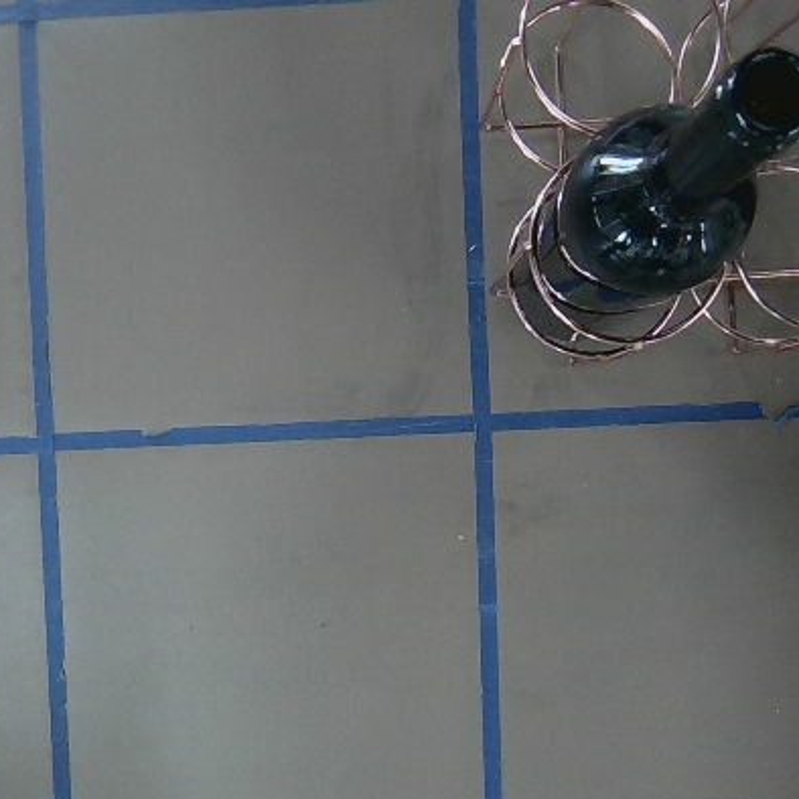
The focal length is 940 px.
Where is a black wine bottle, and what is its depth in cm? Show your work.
Pixel: (658, 197)
Edge pixels: (646, 107), (723, 264)
Size in pixels = sqrt((723 - 646)^2 + (264 - 107)^2) = 175 px
Real size ≈ 6.5 cm
Depth = focal length * real size / size in pixels = 940 * 6.5 / 175 = 34.9 cm
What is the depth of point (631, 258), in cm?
35.3
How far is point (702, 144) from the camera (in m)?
0.29
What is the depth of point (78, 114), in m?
0.52
